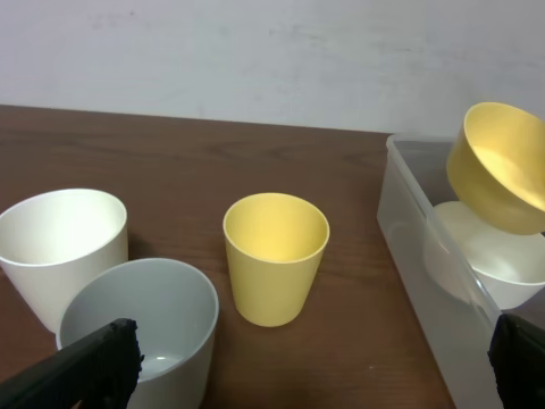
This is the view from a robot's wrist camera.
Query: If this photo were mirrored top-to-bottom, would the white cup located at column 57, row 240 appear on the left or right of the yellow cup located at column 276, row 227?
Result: left
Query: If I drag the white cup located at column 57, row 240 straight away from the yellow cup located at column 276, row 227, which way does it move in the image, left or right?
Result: left
